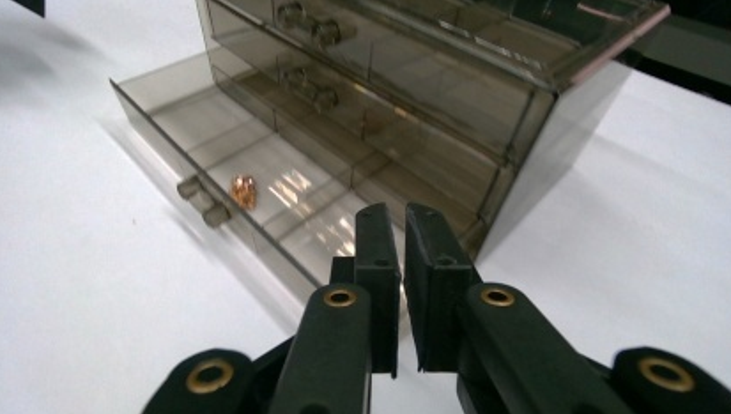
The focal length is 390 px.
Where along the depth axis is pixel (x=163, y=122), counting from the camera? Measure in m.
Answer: 0.260
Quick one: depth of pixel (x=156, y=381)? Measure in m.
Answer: 0.152
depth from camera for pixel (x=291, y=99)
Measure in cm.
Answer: 22.9
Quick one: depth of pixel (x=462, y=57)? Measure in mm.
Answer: 137
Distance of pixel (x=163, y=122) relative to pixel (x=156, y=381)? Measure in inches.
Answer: 6.9
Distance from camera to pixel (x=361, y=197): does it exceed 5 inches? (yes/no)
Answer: Yes
